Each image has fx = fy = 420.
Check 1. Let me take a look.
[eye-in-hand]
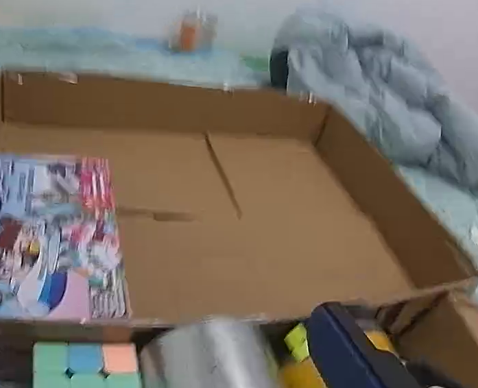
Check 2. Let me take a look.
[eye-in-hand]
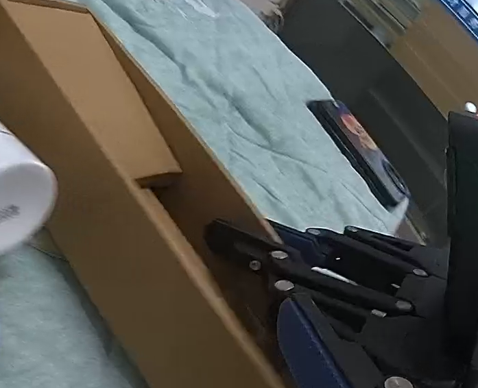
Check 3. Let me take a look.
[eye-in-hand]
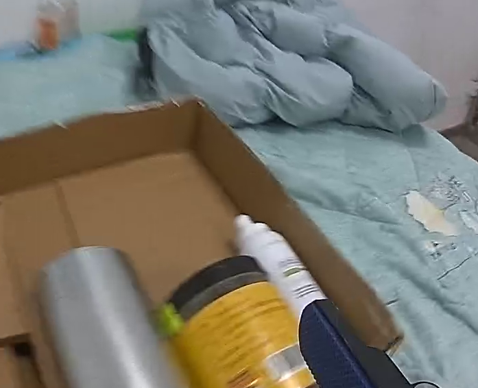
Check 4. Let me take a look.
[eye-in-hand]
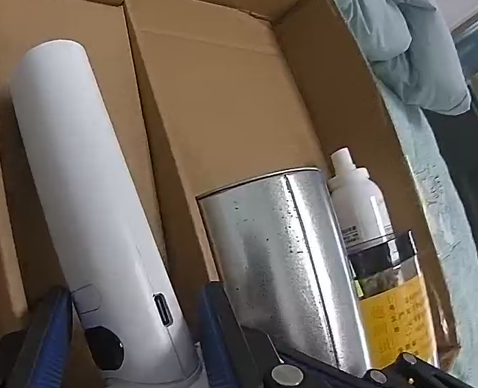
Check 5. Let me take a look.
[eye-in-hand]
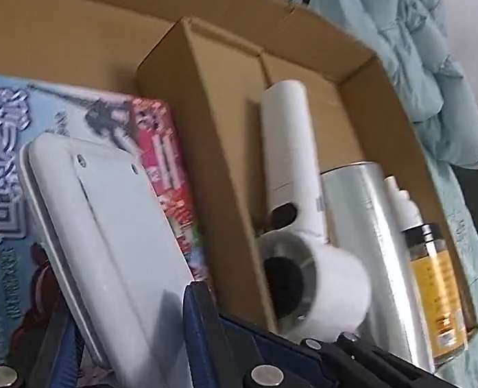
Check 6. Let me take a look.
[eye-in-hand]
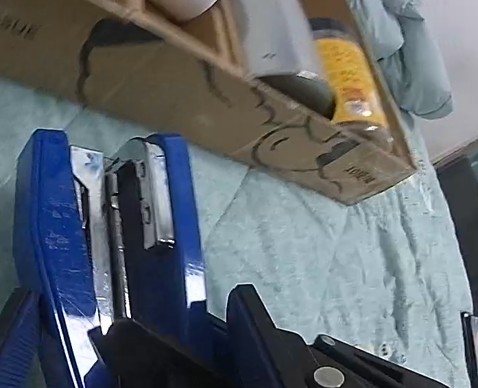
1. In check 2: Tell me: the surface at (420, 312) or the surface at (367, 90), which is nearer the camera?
Comparing the surface at (420, 312) and the surface at (367, 90), the smaller distance from the camera belongs to the surface at (420, 312).
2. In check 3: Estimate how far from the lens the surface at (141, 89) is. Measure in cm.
In camera coordinates, the surface at (141, 89) has a depth of 71.8 cm.
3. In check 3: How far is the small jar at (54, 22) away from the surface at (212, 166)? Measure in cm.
Between the small jar at (54, 22) and the surface at (212, 166), the distance is 59.8 cm.
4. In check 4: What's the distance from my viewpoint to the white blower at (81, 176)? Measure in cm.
The distance from the camera to the white blower at (81, 176) is 11.5 cm.
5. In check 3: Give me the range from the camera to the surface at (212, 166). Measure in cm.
The z-distance from the camera to the surface at (212, 166) is 49.1 cm.
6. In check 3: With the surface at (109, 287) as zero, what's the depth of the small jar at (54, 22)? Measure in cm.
The depth offset of the small jar at (54, 22) relative to the surface at (109, 287) is 54.0 cm.
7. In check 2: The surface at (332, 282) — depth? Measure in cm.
The surface at (332, 282) appears at a camera distance of 16.2 cm.
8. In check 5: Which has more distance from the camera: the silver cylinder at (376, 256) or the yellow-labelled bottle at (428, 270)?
In terms of distance to the camera, between the yellow-labelled bottle at (428, 270) and the silver cylinder at (376, 256) the larger belongs to the yellow-labelled bottle.
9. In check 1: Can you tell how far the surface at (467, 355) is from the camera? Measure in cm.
From the lens, the surface at (467, 355) is about 29.2 cm away.
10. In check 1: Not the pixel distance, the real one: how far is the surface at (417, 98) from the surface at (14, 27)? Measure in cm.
The distance from the surface at (417, 98) to the surface at (14, 27) is 96.8 cm.
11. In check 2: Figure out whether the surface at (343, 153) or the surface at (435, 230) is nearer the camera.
Of the two, the surface at (435, 230) and the surface at (343, 153), the one nearest the camera is the surface at (343, 153).
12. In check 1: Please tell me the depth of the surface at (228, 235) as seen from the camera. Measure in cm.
The surface at (228, 235) lies at roughly 43.0 cm from the camera.
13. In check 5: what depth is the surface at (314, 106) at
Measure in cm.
The picture puts the surface at (314, 106) at a depth of 48.6 cm.
